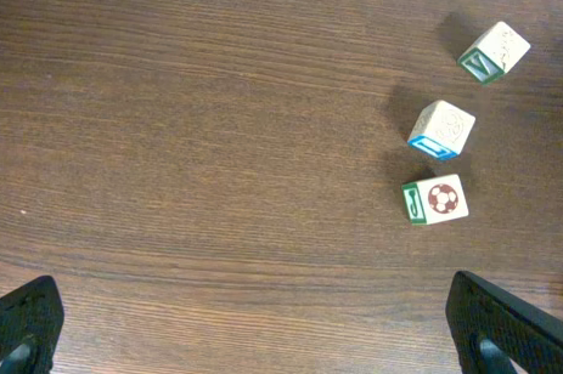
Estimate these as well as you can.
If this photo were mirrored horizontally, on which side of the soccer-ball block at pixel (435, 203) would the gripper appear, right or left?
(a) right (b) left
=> a
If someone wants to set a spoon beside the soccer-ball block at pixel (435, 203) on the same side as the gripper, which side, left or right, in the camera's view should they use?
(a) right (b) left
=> b
